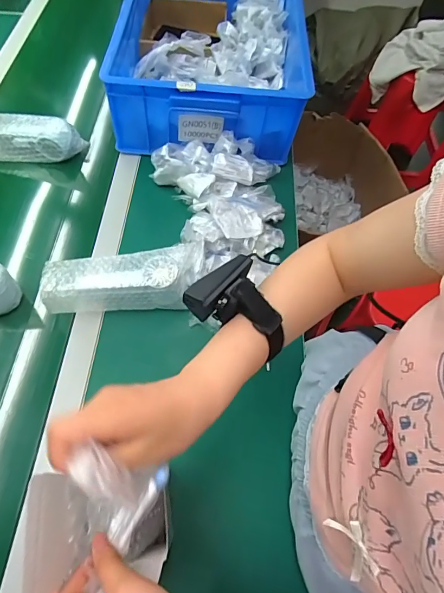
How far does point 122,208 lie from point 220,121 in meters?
0.261

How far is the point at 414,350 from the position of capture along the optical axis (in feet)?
0.833

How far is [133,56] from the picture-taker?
724 mm

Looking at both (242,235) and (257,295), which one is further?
(242,235)

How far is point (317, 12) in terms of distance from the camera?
1501mm

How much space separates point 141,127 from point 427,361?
0.598 meters

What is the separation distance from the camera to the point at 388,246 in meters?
0.324

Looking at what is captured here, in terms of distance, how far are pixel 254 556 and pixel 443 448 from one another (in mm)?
376

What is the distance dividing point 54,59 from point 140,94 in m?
0.981

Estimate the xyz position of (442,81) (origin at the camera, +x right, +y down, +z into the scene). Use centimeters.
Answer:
(66.1, -65.1, 114.7)

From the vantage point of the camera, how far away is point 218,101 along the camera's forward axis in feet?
1.940

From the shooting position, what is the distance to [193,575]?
0.485 metres

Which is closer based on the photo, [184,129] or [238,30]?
[184,129]

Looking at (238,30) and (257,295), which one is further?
(238,30)

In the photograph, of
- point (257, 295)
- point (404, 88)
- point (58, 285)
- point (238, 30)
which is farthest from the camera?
point (404, 88)

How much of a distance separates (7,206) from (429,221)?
106.3 centimetres

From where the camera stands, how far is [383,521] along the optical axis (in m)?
0.302

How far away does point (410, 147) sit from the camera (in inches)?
65.08

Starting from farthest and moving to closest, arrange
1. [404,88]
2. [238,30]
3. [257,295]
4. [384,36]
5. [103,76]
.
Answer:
1. [384,36]
2. [404,88]
3. [238,30]
4. [103,76]
5. [257,295]

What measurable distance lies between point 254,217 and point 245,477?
14.95 inches

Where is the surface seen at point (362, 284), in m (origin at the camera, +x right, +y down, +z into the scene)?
(0.126, -0.013, 0.360)

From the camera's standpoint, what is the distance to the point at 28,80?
1304 mm

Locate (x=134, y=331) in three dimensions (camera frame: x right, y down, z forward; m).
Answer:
(-0.129, 0.048, 0.560)
